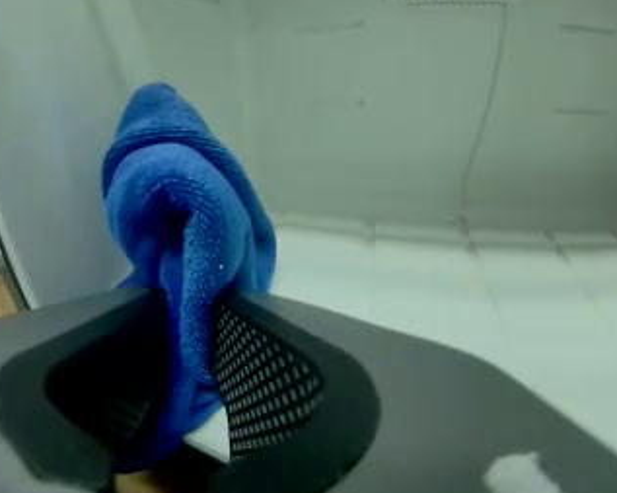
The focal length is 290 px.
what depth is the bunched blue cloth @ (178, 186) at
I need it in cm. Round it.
9 centimetres
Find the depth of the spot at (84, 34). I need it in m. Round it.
0.07 metres
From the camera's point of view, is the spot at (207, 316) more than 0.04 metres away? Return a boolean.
True
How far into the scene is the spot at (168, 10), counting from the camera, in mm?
112 millimetres
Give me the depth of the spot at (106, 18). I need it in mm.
76 millimetres
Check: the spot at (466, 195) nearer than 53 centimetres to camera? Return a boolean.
True
